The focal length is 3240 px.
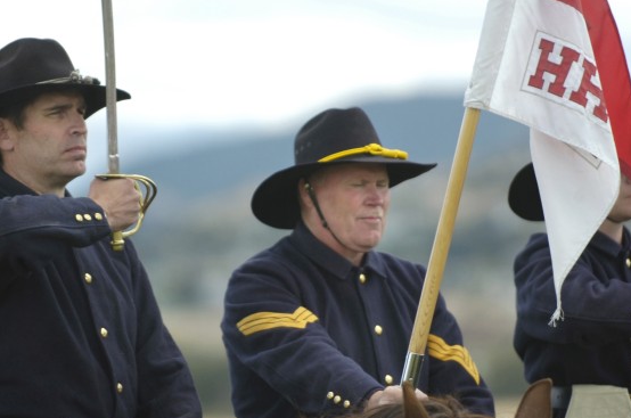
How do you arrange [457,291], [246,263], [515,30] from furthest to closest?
[457,291], [246,263], [515,30]

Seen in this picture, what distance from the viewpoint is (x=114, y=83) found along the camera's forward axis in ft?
33.9

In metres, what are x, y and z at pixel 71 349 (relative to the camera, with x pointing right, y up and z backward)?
(-0.79, -0.45, -10.45)

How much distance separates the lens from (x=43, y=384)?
33.7 feet

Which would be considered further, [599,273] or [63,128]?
[599,273]

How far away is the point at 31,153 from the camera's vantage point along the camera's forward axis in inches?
423

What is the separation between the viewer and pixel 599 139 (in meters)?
10.1

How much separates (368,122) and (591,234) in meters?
2.89

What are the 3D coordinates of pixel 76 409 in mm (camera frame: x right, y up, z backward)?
(-768, -645, -10414)

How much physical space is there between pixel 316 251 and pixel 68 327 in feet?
6.50

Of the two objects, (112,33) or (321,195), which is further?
(321,195)

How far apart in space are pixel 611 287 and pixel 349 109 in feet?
4.08

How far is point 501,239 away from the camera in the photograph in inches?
2141

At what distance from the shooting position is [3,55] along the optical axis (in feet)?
36.3

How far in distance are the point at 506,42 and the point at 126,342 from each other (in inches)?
70.4

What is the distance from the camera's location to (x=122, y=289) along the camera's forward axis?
36.5 feet

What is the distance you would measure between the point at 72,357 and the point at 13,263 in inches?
26.7

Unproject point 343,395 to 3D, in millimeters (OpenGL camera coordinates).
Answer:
(94, -626, -10853)

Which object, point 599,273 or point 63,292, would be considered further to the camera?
point 599,273

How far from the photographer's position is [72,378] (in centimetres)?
1043

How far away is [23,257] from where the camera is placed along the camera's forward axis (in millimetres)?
9834

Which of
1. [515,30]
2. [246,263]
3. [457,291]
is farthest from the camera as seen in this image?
[457,291]

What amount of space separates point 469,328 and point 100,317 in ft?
99.7
